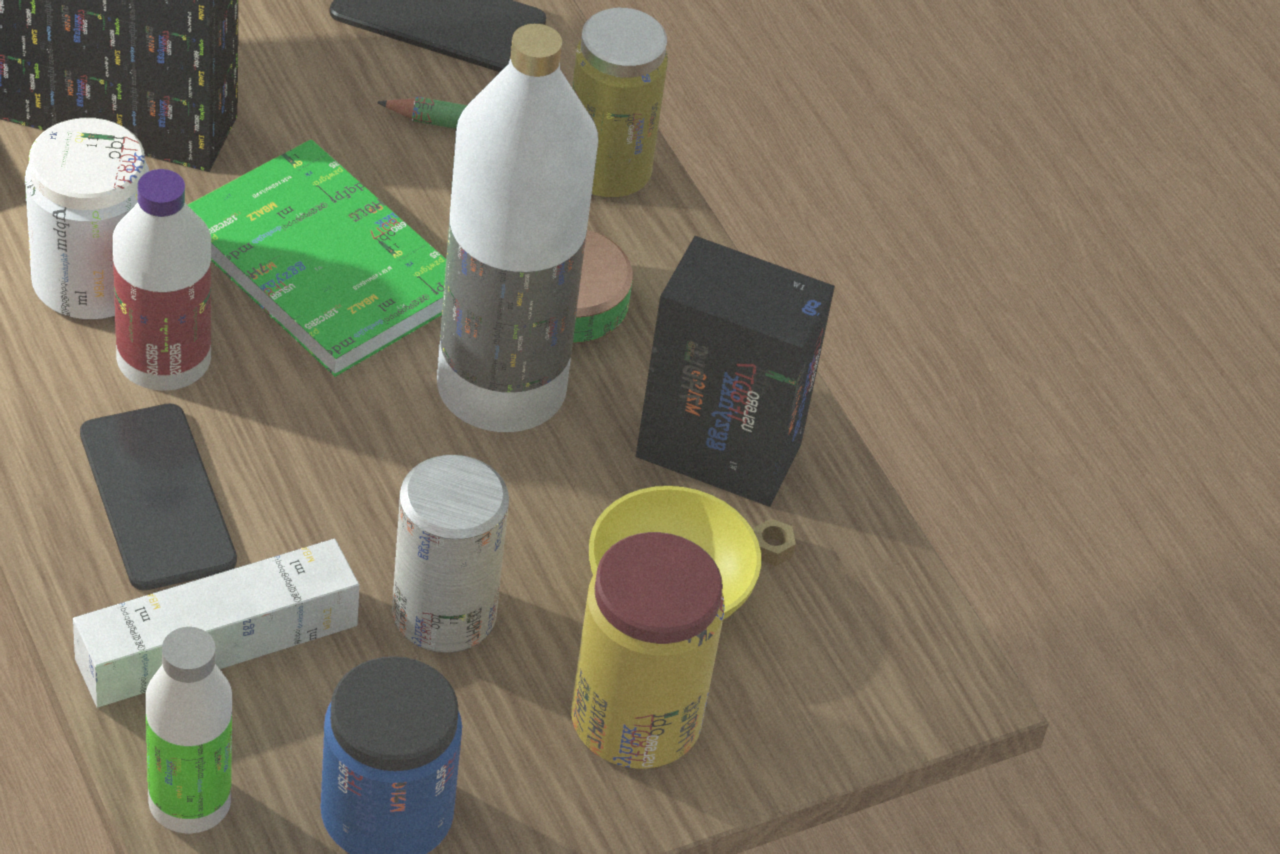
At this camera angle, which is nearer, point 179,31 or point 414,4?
point 179,31

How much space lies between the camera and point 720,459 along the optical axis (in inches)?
82.74

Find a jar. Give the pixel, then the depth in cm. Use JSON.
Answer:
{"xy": [647, 650], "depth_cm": 187.4}

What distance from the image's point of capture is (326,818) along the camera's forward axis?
6.236 ft

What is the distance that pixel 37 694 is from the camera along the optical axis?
3038 mm

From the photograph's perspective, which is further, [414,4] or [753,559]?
[414,4]

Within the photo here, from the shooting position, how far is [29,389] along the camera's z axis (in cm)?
211.9

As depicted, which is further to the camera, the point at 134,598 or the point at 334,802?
the point at 134,598

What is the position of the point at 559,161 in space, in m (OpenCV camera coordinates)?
(-0.049, -0.163, 1.963)

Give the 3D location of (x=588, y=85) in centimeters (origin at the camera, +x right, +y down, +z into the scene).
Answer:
(-3.6, -23.6, 221.5)

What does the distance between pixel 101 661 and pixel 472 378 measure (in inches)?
12.88

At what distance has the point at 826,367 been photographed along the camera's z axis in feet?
11.217

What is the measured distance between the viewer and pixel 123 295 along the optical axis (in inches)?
81.71

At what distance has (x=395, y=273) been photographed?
2196mm

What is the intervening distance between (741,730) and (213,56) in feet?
1.975

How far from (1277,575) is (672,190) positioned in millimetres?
1217

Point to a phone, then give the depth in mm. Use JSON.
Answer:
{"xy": [157, 496], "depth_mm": 2060}

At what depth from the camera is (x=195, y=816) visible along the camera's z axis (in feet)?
6.208

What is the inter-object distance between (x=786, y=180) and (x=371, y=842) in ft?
5.988
